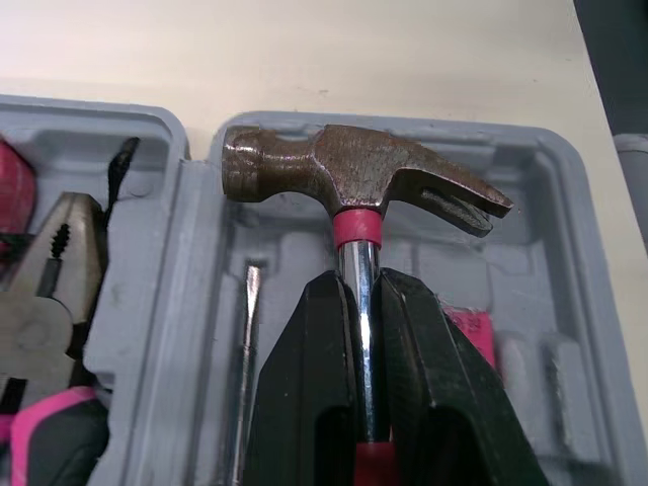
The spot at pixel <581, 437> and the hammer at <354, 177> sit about 3 inches from each other.
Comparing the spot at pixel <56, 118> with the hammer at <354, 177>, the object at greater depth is the spot at pixel <56, 118>.
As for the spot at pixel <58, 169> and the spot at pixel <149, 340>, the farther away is the spot at pixel <58, 169>.
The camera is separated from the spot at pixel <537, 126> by 6 inches.
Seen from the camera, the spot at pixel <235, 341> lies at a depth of 4 inches.
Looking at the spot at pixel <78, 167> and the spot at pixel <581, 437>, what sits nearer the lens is the spot at pixel <581, 437>.
